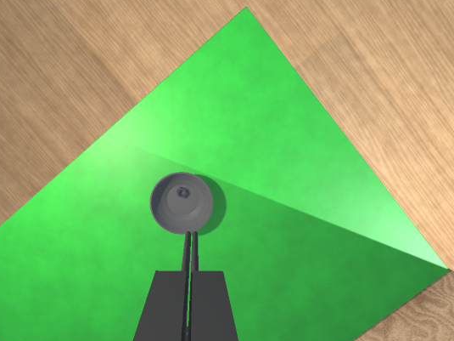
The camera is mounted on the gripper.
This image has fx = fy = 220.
Find the left/right offset of the nut at [180, 195] relative to the tips of the gripper. Use millimeters.
=> Probably 29 millimetres to the left.
If the end effector travels 230 millimetres straight along where it's pointed, does it stop short of the nut at [180, 195]?
=> Yep
For alignment with the bowl at [178, 207], what lateral step should the arm take in millimeters?
=> Should be 34 millimetres to the left.
Is the spot at [250, 133] left or right of the gripper, and by how much in millimeters?
=> Roughly 116 millimetres to the right.
How far forward along the tool axis does the bowl at [178, 207] sit relative to the gripper's fingertips in millimeters?
=> It's 300 millimetres.
Which horizontal and vertical shift centers the end effector on the spot at [64, 174] in millimeters?
=> Jog 275 millimetres to the left and 5 millimetres up.
